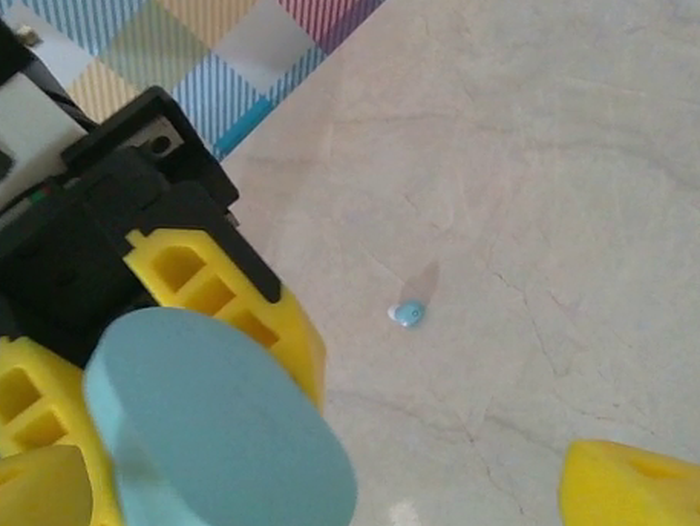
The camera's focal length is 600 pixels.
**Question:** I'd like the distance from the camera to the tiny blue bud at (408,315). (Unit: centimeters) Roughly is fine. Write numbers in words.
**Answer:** forty-four centimetres

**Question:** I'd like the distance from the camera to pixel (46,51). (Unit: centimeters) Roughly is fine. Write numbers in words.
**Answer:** fifty-seven centimetres

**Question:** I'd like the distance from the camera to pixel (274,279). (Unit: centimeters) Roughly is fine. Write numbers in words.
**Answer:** fourteen centimetres

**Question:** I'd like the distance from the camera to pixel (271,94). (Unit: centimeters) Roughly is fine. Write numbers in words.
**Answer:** seventy-two centimetres

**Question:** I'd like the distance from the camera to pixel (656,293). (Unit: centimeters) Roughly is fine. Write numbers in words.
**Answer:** thirty-seven centimetres

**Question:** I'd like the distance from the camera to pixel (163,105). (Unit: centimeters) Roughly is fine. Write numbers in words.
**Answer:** sixteen centimetres

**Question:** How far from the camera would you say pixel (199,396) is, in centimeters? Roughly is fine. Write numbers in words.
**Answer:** eleven centimetres

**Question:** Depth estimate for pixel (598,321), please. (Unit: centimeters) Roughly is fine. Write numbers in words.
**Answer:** thirty-eight centimetres

